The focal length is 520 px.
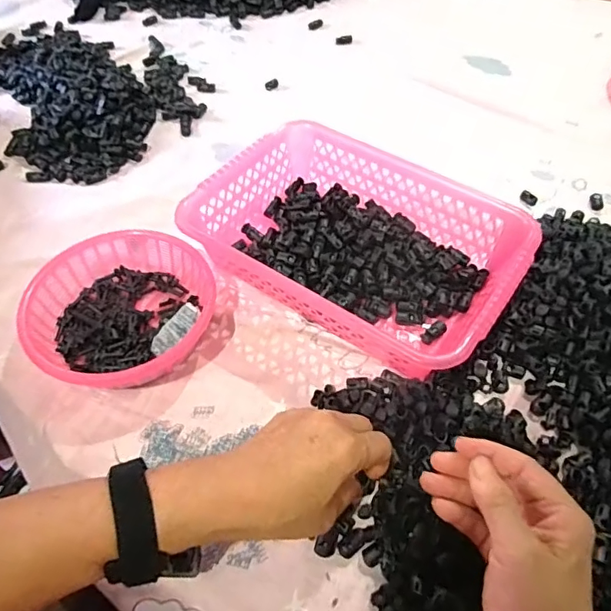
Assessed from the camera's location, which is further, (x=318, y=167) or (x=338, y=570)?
(x=318, y=167)

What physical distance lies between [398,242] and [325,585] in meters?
0.334

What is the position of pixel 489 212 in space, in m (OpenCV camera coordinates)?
(0.185, -0.094, 0.523)

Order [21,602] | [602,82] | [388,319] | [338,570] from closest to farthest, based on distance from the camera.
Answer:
[21,602]
[338,570]
[388,319]
[602,82]

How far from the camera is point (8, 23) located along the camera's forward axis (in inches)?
35.21

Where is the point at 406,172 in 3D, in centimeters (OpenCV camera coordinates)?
(10.8, -14.2, 55.4)

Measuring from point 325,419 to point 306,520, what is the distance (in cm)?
6.4

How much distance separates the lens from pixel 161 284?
53.6cm

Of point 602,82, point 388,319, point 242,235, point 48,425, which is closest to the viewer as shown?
point 48,425

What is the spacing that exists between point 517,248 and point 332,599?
34.6 cm

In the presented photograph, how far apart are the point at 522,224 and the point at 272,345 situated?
27.0 cm

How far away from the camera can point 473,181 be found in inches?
25.69

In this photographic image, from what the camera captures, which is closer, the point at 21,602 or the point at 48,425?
the point at 21,602

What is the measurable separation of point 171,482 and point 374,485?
174 millimetres

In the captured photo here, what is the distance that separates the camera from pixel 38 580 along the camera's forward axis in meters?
0.275

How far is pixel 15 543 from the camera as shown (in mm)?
274

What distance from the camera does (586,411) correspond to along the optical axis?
17.37 inches

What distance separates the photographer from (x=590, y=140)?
70.9 centimetres

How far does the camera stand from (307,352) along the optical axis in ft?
1.604

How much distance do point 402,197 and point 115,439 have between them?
0.377 metres

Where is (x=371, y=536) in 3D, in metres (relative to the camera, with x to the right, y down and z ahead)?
(0.049, 0.171, 0.384)

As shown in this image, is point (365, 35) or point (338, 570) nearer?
point (338, 570)

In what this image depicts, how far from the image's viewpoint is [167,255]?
53.9 centimetres
